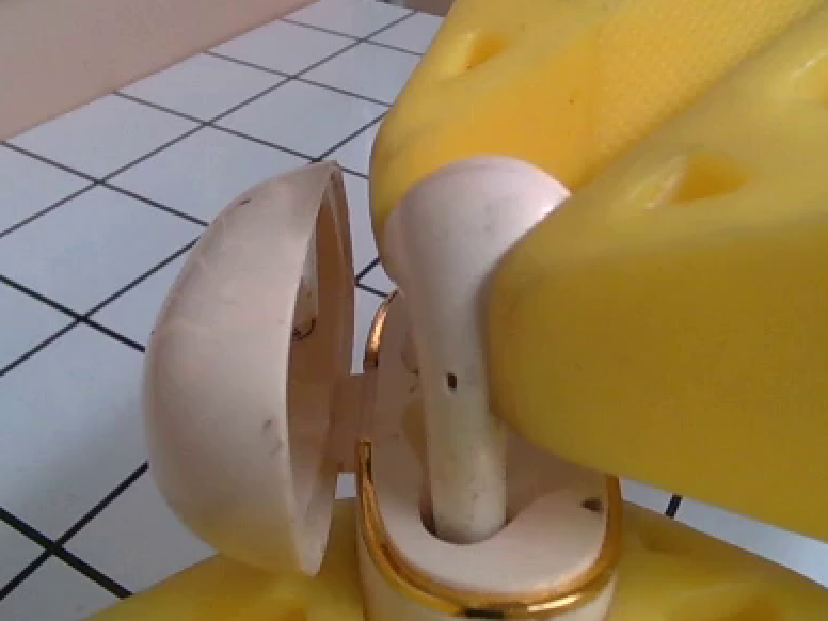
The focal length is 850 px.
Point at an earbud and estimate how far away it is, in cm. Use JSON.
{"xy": [462, 306], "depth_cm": 5.7}
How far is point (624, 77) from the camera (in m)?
0.074
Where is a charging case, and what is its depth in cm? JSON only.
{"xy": [457, 583], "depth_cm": 6.1}
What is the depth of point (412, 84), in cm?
7.4
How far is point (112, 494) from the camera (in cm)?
34.5
